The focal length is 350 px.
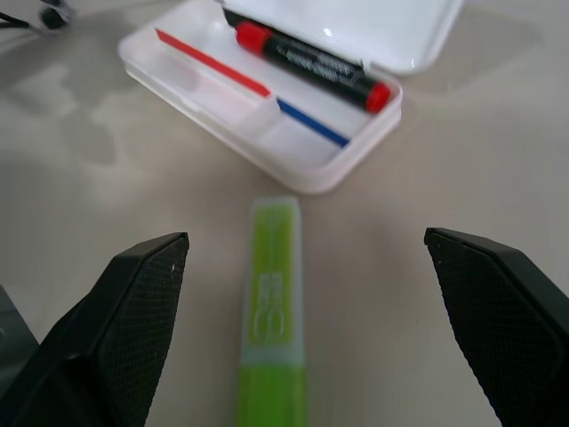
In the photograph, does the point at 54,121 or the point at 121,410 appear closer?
the point at 121,410

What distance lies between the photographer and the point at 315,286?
15.3 centimetres

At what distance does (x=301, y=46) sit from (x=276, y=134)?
62 mm

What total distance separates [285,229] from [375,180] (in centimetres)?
5.4

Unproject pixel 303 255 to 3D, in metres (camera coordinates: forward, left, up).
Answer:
(0.163, -0.011, -0.020)

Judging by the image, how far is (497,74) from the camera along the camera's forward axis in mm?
199

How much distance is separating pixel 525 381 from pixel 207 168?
0.596 feet

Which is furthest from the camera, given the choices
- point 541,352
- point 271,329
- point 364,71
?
point 364,71

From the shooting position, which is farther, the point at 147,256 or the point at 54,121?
the point at 54,121

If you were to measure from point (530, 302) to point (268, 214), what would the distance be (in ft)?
0.422

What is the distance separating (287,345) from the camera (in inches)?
5.59

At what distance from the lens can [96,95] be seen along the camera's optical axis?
0.265 meters

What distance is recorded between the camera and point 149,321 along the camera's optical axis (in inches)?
2.84

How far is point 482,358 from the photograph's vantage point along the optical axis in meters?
0.073

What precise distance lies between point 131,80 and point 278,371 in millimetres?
243

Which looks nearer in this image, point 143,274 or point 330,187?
point 143,274

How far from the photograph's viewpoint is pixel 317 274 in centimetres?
15.6

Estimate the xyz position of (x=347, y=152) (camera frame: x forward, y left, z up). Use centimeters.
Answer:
(17.4, -3.4, 3.0)

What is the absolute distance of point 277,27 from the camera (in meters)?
0.239

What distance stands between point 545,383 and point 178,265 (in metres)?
0.082

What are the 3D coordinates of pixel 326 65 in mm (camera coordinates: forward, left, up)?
(213, -29, 90)

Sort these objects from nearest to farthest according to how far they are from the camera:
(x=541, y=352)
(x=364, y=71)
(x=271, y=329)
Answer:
(x=541, y=352) < (x=271, y=329) < (x=364, y=71)

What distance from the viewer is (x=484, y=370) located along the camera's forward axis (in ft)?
0.238
